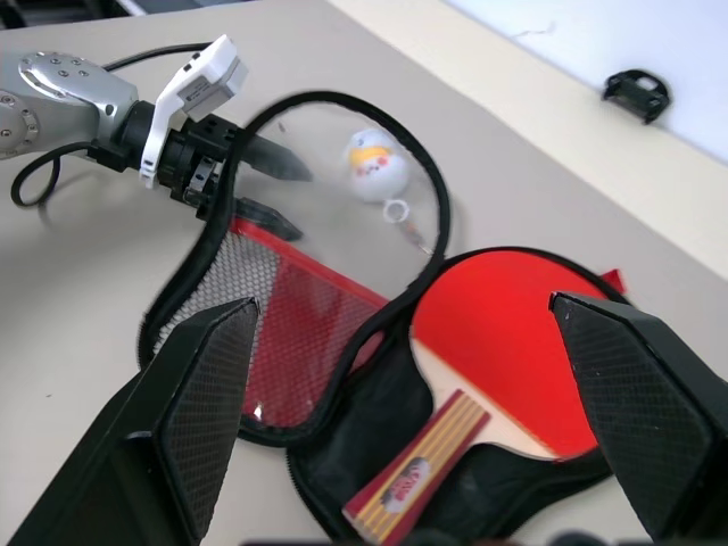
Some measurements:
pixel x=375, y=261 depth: 14.2 inches
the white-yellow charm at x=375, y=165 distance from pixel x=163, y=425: 15.5 inches
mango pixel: Not in view
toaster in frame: N
